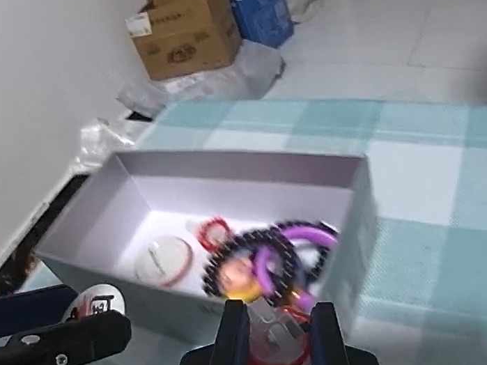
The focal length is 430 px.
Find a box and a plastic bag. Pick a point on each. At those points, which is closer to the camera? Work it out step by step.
Box: at (186, 30), depth ≈ 107.3 cm
Plastic bag: at (260, 65), depth ≈ 119.1 cm
Compare the depths: 107.3 < 119.1
Answer: box
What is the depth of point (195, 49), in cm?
111.3
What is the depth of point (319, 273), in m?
0.240
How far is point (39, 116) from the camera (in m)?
0.969
